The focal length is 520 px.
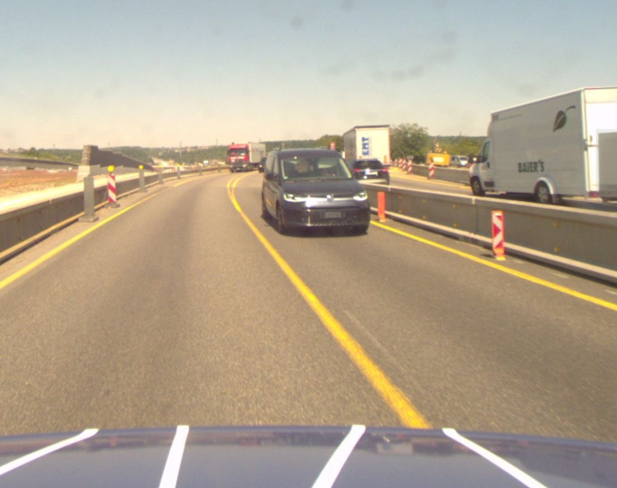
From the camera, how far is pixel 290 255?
30.8 ft

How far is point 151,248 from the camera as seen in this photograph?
9.77 meters

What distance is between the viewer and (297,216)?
38.5 feet

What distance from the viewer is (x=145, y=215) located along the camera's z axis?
15.8 meters

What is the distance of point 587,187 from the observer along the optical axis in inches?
578

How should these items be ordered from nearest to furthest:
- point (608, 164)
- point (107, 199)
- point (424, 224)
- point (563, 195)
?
1. point (424, 224)
2. point (608, 164)
3. point (563, 195)
4. point (107, 199)

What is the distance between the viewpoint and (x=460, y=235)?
10.3 metres

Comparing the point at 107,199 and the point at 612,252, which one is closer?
the point at 612,252

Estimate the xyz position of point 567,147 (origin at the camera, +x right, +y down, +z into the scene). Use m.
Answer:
(6.36, -2.60, 15.24)

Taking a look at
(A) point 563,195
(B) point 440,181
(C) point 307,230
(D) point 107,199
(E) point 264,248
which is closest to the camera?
(E) point 264,248

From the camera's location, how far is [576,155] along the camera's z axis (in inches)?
585

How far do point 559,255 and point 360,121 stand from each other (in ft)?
113

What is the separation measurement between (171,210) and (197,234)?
576 cm

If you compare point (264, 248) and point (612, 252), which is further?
point (264, 248)

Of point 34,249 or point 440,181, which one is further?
point 440,181

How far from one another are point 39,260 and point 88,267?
50.1 inches

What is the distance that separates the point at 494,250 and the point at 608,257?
4.42 ft

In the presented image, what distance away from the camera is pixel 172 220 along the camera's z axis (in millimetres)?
14198

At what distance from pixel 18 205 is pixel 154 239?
13.8 m

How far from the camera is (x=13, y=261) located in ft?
26.5

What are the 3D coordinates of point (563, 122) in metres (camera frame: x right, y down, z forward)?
(6.33, -3.26, 15.24)

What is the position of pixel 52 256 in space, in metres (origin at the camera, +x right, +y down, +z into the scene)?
(-4.71, 0.30, 8.83)

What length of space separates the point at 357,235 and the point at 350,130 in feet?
120
